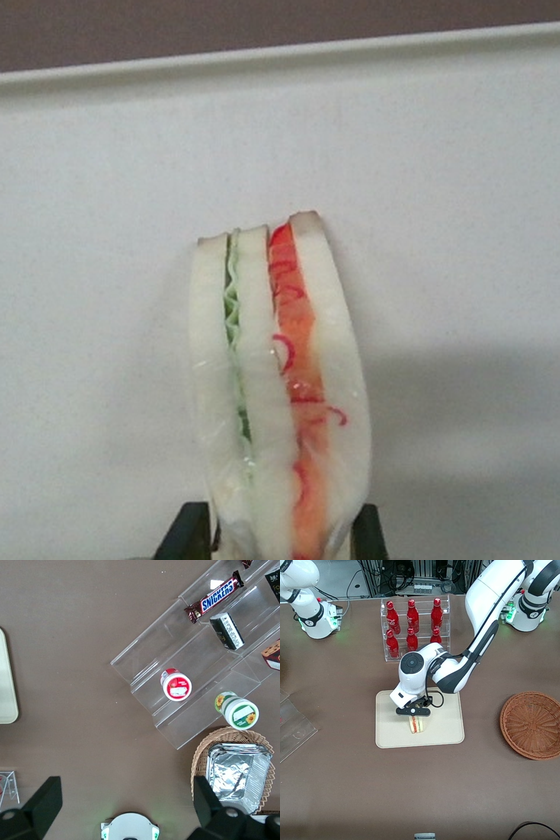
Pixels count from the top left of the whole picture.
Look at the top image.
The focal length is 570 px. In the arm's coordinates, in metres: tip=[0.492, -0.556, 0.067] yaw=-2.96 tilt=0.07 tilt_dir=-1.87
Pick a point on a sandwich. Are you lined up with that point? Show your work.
Sandwich: at (278, 372)
Spot straight below the gripper: (282, 531)
Offset right in the picture ≈ 0.000 m
Offset up in the picture ≈ 0.046 m
Picture right, in the arm's axes = (cos(yaw), sin(yaw)) = (cos(-2.96), sin(-2.96)) = (-0.984, -0.181)
Picture up, in the arm's axes = (-sin(yaw), cos(yaw)) = (0.181, -0.984)
Move = offset right × picture right + offset up × picture up = 0.000 × (-0.984, -0.181) + 0.046 × (0.181, -0.984) = (0.008, -0.045) m
Goal = tip + move = (0.492, -0.556) + (0.008, -0.045) = (0.500, -0.601) m
Length of the move = √(0.008² + (-0.045)²) = 0.046 m
Lined up (within 0.02 m)? 0.046 ≥ 0.02, so no
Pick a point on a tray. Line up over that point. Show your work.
Tray: at (554, 212)
Spot straight below the gripper: (282, 531)
Offset right in the picture ≈ 0.104 m
Offset up in the picture ≈ 0.097 m
Picture right, in the arm's axes = (cos(yaw), sin(yaw)) = (cos(-2.96), sin(-2.96)) = (-0.984, -0.181)
Picture up, in the arm's axes = (-sin(yaw), cos(yaw)) = (0.181, -0.984)
Move = offset right × picture right + offset up × picture up = 0.104 × (-0.984, -0.181) + 0.097 × (0.181, -0.984) = (-0.085, -0.114) m
Goal = tip + move = (0.492, -0.556) + (-0.085, -0.114) = (0.407, -0.670) m
Length of the move = √((-0.085)² + (-0.114)²) = 0.142 m
Lined up before moving (within 0.02 m)? 0.142 ≥ 0.02, so no
